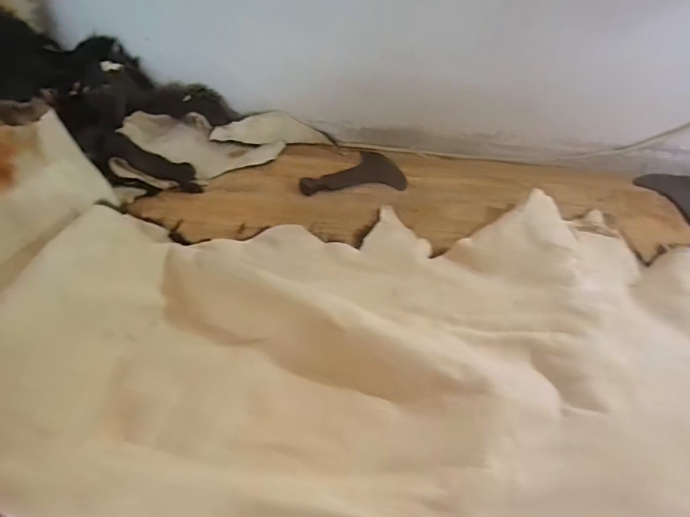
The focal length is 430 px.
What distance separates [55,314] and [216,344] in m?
0.139

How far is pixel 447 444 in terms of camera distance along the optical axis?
33.7cm

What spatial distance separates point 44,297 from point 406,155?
525mm

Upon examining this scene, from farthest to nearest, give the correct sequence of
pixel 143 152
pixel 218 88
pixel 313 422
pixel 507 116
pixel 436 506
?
pixel 218 88, pixel 507 116, pixel 143 152, pixel 313 422, pixel 436 506

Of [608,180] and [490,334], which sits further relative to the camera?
[608,180]

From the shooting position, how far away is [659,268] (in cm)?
49.5

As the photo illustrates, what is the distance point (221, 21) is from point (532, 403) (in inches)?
45.13

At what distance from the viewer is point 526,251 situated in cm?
49.8

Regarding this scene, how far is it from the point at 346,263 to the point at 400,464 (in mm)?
228

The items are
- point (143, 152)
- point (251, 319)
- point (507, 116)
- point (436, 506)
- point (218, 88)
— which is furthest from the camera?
point (218, 88)

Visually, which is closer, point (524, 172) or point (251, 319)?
point (251, 319)

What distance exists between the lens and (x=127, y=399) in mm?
379

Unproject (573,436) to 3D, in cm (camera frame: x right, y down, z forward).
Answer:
(18.6, 14.5, 35.3)

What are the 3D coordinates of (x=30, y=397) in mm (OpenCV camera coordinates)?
(-256, 113, 354)

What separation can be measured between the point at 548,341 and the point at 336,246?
0.824 feet

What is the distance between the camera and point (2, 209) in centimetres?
44.5

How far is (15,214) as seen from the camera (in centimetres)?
44.9

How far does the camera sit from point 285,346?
0.403m

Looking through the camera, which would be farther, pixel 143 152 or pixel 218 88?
pixel 218 88

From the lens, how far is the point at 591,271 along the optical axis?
1.590ft

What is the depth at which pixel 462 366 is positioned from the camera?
370 millimetres

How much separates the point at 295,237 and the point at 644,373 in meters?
0.382

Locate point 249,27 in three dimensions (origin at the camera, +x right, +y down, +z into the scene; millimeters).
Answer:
(-255, -619, 1161)
